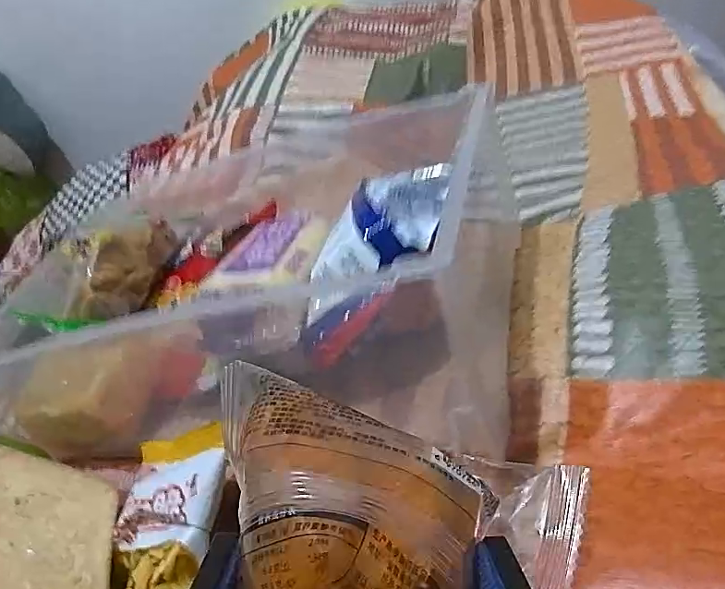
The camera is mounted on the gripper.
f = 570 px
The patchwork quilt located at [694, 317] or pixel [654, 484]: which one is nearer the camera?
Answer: pixel [654, 484]
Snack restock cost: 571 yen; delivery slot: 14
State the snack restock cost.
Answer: 571 yen
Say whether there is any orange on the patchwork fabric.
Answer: Yes, the patchwork fabric has orange patches.
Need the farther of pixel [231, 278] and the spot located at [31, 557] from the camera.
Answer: pixel [231, 278]
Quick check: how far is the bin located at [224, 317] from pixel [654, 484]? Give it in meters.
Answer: 0.136
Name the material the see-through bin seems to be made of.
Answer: Clear plastic
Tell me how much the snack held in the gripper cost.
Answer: I can't tell from the photo what that snack cost.
